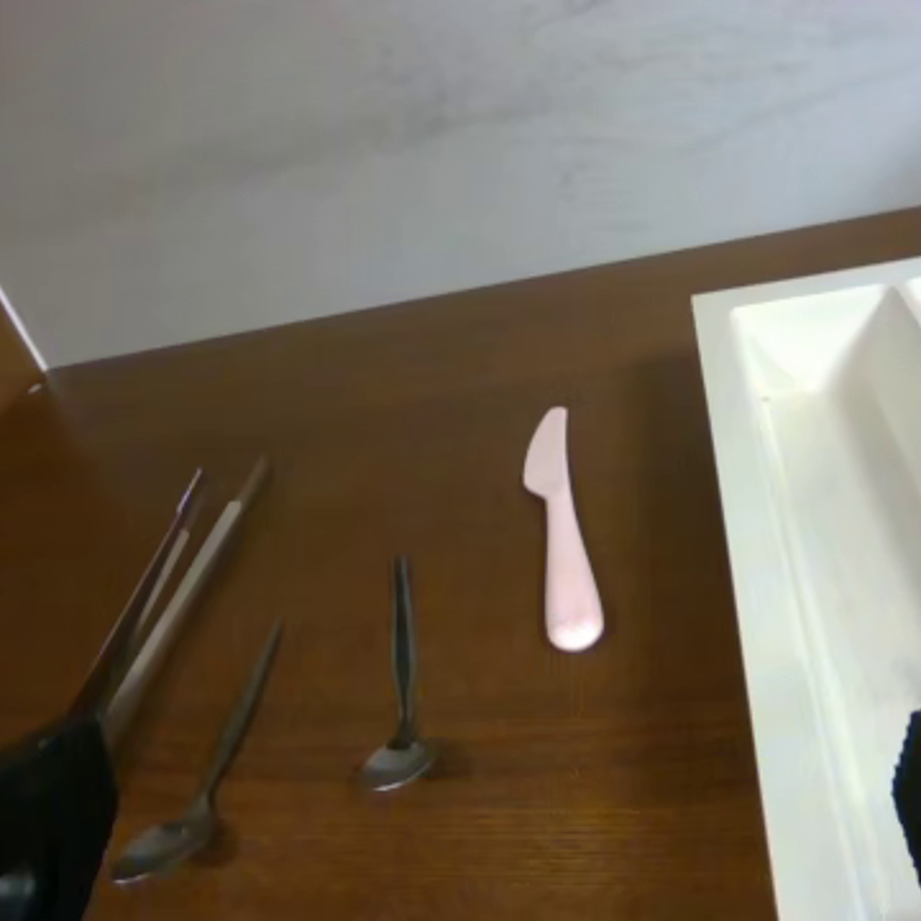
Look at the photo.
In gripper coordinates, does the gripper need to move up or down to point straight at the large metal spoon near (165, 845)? Down
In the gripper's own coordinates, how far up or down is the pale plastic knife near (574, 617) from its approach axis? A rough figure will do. 12 cm down
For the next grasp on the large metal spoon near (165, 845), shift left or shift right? Left
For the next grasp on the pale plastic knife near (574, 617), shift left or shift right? Right
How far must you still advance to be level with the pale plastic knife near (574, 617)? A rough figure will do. Roughly 19 cm
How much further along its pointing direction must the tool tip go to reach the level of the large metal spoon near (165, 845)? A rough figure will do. Roughly 12 cm
